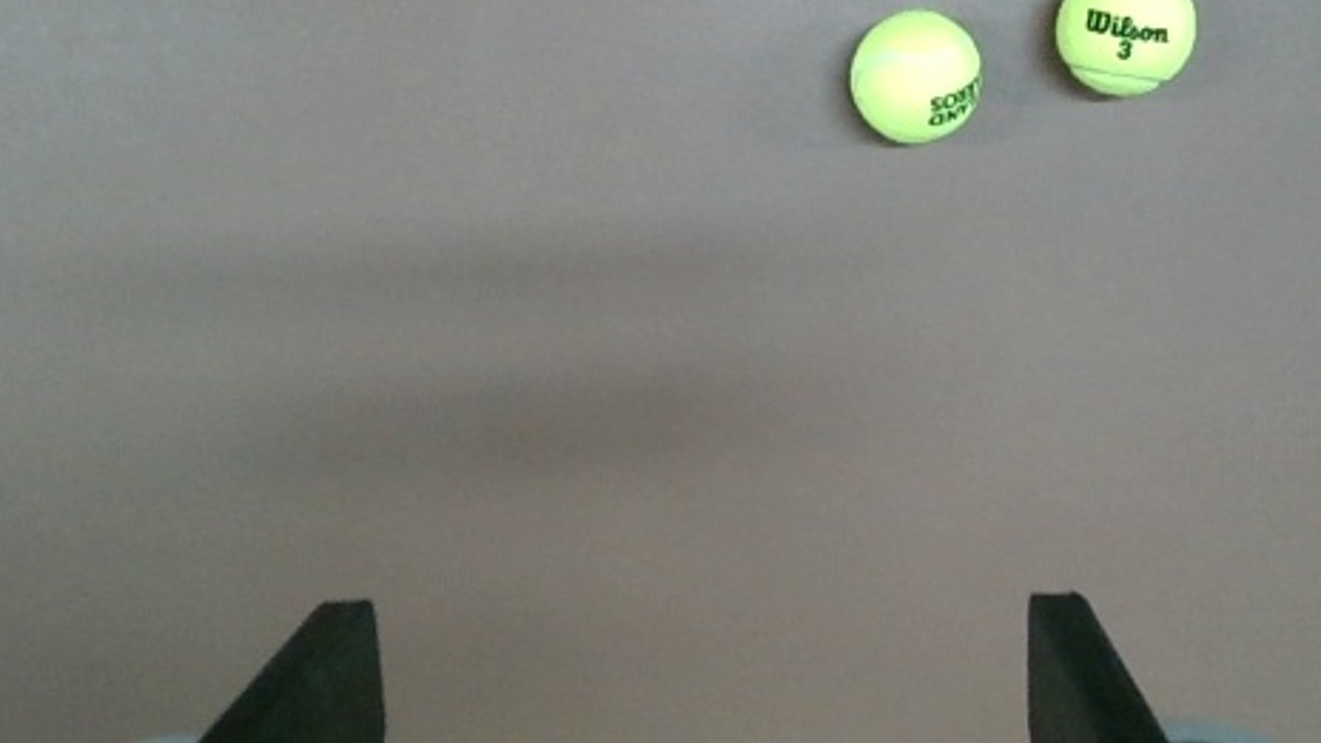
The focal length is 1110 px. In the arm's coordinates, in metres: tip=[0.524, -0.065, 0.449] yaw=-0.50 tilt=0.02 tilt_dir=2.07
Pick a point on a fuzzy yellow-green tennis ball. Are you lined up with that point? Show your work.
Fuzzy yellow-green tennis ball: at (915, 81)
Going straight down, the gripper lands at: (763, 236)
Offset right in the picture ≈ 0.078 m
Offset up in the picture ≈ 0.083 m
Picture right, in the arm's axes = (cos(yaw), sin(yaw)) = (cos(-0.50), sin(-0.50)) = (0.878, -0.479)
Picture up, in the arm's axes = (-sin(yaw), cos(yaw)) = (0.479, 0.878)
Move = offset right × picture right + offset up × picture up = 0.078 × (0.878, -0.479) + 0.083 × (0.479, 0.878) = (0.108, 0.036) m
Target = tip + move = (0.524, -0.065) + (0.108, 0.036) = (0.632, -0.029) m
Distance to move = √(0.108² + 0.036²) = 0.114 m
Lined up (within 0.02 m)? 0.114 ≥ 0.02, so no
